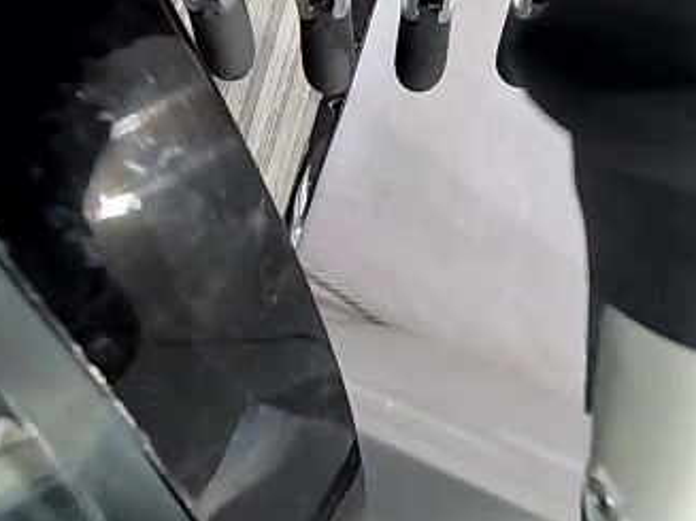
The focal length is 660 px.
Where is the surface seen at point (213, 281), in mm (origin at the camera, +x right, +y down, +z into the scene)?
(-28, 4, 141)

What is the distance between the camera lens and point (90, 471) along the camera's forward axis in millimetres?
171

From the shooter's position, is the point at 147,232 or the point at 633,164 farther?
the point at 147,232

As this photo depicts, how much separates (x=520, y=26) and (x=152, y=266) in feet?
0.285

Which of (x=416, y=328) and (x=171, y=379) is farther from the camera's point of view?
(x=416, y=328)

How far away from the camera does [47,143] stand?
0.373 feet

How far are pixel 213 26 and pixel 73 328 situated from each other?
0.281ft

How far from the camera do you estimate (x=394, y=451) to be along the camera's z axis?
0.985ft

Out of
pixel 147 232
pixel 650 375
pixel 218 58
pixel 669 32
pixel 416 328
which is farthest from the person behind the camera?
pixel 416 328

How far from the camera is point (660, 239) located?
64 millimetres

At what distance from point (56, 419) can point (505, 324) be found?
69.7cm

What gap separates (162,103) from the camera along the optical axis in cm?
12.3

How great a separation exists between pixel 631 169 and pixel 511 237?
2.535 ft

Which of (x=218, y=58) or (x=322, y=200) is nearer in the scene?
(x=218, y=58)

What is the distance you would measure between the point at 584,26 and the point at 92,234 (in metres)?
0.093

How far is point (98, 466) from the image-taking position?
16.5cm

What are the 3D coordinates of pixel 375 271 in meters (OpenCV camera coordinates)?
(0.037, 0.015, 0.905)

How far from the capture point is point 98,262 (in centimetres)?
12.4

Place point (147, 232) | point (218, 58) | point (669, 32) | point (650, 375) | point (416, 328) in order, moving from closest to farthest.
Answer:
point (669, 32)
point (650, 375)
point (147, 232)
point (218, 58)
point (416, 328)

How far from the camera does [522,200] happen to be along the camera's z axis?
810mm

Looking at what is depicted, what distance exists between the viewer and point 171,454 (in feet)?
0.486

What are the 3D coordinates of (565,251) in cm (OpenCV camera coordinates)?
(26.0, -1.0, 77.6)

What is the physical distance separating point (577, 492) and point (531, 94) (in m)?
0.258
